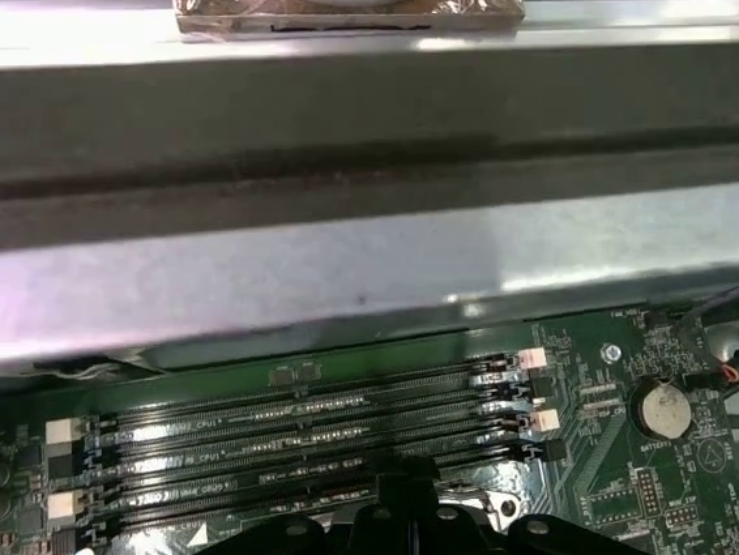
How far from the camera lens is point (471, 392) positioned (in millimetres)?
185

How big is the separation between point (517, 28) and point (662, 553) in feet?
0.76

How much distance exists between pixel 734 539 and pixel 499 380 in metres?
0.11

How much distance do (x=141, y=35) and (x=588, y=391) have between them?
0.23 metres

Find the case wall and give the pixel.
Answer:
[375,222]

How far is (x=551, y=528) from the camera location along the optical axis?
107 millimetres

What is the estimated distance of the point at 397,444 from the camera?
0.585 ft

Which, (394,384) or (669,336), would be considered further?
(669,336)

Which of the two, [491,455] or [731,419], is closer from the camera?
[491,455]

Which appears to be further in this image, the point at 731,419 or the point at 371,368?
the point at 731,419

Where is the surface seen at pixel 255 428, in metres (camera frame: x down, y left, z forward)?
(0.051, 0.038, 0.173)

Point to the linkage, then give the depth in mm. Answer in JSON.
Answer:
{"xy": [401, 550], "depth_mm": 97}

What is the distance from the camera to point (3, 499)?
0.16 metres

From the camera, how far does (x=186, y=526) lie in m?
0.17

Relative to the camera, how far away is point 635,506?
0.19 m

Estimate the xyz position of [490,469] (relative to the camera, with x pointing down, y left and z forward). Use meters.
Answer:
(0.068, -0.043, 0.182)

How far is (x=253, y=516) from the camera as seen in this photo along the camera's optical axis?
168 millimetres

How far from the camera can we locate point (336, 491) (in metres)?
0.17

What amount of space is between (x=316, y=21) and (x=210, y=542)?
0.21m
